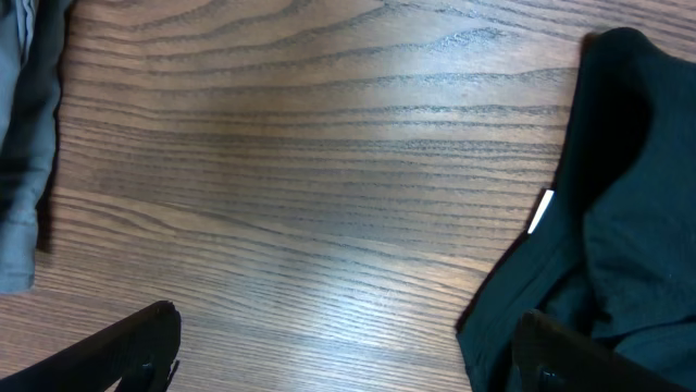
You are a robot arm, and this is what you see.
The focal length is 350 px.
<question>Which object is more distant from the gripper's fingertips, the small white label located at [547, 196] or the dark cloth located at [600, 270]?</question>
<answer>The dark cloth</answer>
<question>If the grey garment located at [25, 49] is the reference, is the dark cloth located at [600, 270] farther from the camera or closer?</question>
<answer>Farther</answer>
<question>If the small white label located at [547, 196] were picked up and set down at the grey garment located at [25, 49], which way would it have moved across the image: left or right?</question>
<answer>Left</answer>
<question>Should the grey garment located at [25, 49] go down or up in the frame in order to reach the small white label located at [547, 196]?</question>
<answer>Down</answer>
